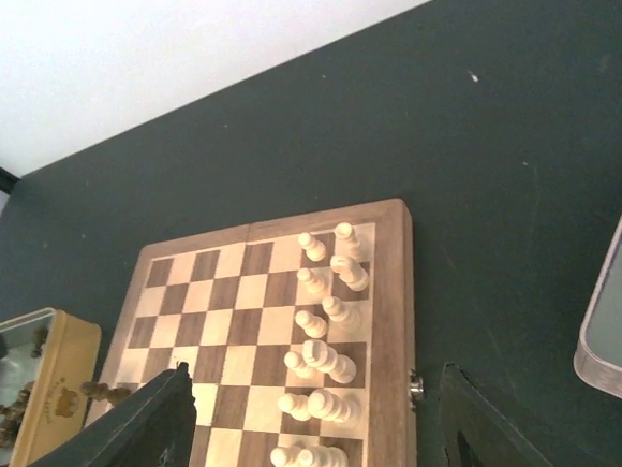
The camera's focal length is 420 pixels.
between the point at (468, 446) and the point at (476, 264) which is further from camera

point at (476, 264)

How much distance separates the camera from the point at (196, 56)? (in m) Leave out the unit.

0.582

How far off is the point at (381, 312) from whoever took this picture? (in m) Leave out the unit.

0.290

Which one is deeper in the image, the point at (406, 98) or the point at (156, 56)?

point at (156, 56)

